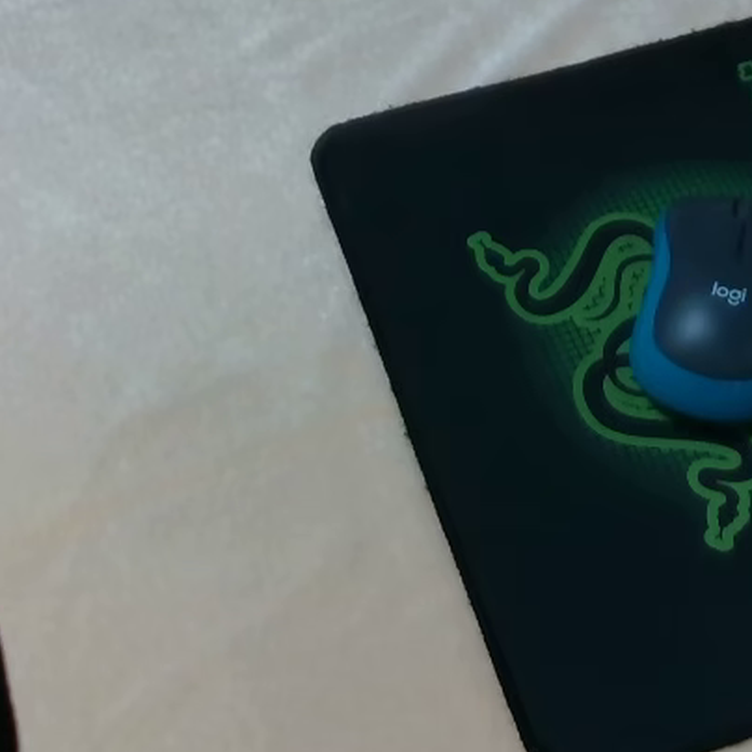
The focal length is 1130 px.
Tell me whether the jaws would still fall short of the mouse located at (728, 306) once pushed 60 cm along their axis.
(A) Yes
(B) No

B

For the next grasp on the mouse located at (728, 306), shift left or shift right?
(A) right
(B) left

A

